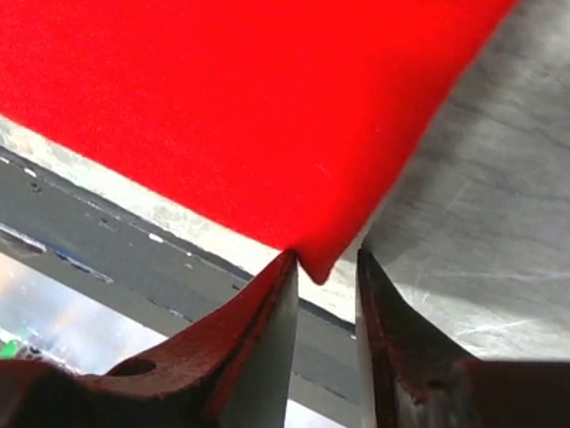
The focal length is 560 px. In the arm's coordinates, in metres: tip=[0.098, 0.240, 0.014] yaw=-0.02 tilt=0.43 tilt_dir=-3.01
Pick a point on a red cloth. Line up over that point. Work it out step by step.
Red cloth: at (243, 33)
Going straight down, the gripper lands at: (325, 264)
Error right in the image ≈ -0.013 m
Error up in the image ≈ 0.070 m
Image right, in the arm's axes = (cos(yaw), sin(yaw)) = (cos(-0.02), sin(-0.02)) = (1.000, -0.020)
Image up, in the arm's axes = (-sin(yaw), cos(yaw)) = (0.020, 1.000)
Move = error right × image right + error up × image up = -0.013 × (1.000, -0.020) + 0.070 × (0.020, 1.000) = (-0.012, 0.070) m
Target = tip + move = (0.098, 0.240) + (-0.012, 0.070) = (0.086, 0.310) m
Length of the move = √((-0.012)² + 0.070²) = 0.071 m
Lined up already (within 0.02 m)? 0.071 ≥ 0.02, so no
